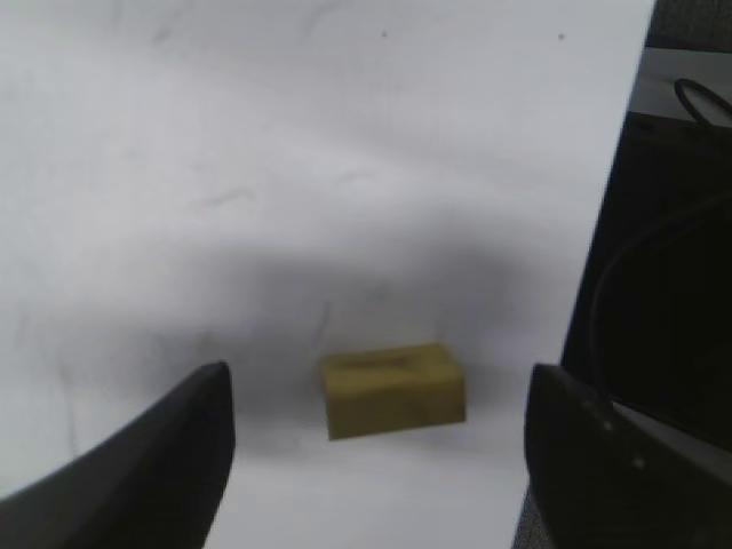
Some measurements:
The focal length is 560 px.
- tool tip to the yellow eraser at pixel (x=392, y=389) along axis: 1 centimetre
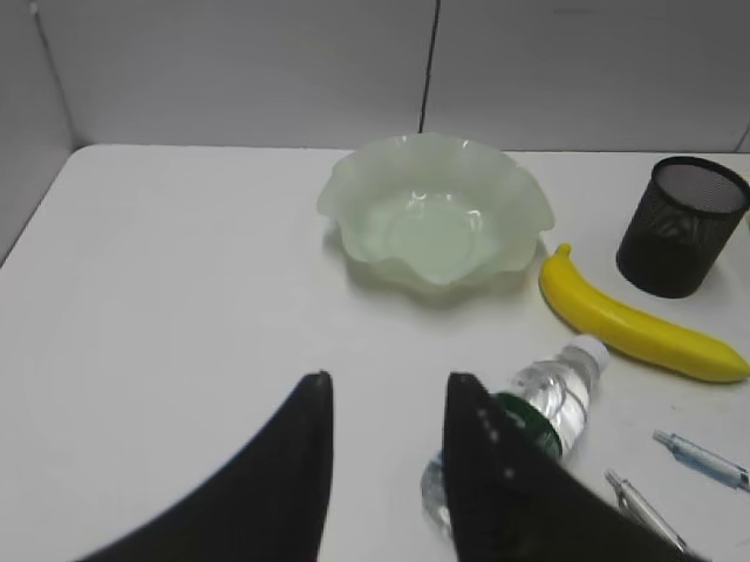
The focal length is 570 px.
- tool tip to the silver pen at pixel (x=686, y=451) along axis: 24 centimetres
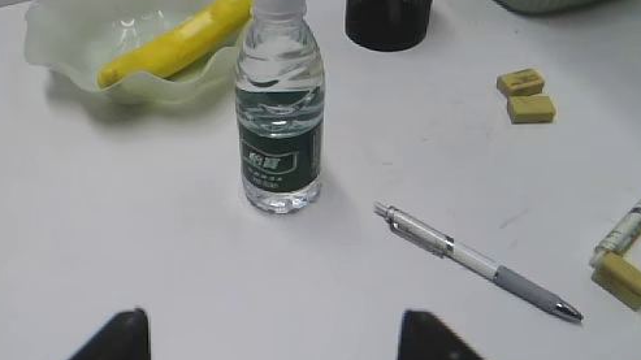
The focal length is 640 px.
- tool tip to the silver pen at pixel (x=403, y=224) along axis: 30 centimetres
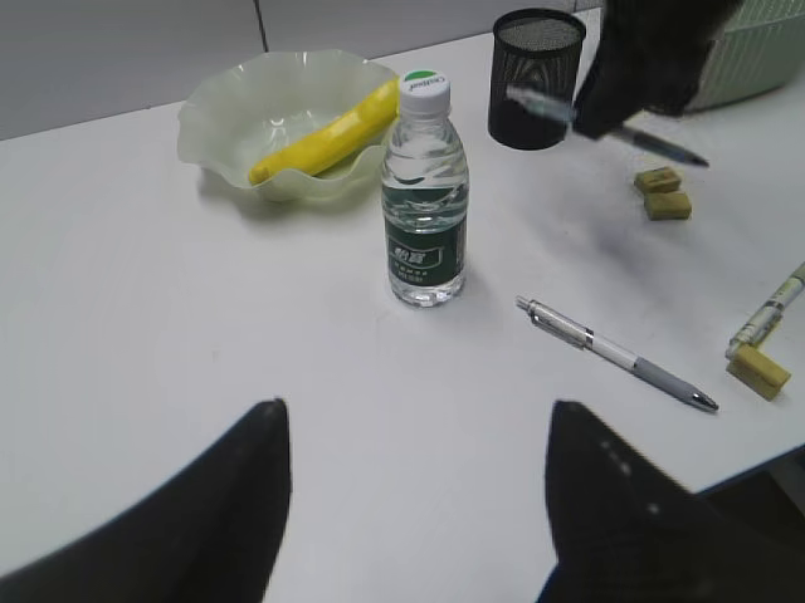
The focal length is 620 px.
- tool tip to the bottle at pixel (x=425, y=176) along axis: 27 centimetres
